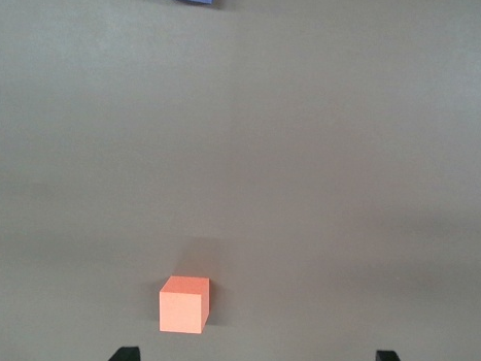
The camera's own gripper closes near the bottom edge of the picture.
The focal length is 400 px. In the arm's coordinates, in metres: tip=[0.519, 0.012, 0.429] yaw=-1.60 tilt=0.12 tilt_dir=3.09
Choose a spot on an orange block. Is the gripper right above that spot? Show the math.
Orange block: at (183, 295)
Going straight down, the gripper lands at: (278, 183)
Gap right in the image ≈ -0.135 m
Gap up in the image ≈ -0.150 m
Image right, in the arm's axes = (cos(yaw), sin(yaw)) = (cos(-1.60), sin(-1.60)) = (-0.029, -1.000)
Image up, in the arm's axes = (-sin(yaw), cos(yaw)) = (1.000, -0.029)
Move = gap right × image right + gap up × image up = -0.135 × (-0.029, -1.000) + (-0.150) × (1.000, -0.029) = (-0.146, 0.139) m
Goal = tip + move = (0.519, 0.012) + (-0.146, 0.139) = (0.373, 0.151) m
Length of the move = √((-0.146)² + 0.139²) = 0.202 m
Lined up (within 0.02 m)? 0.202 ≥ 0.02, so no
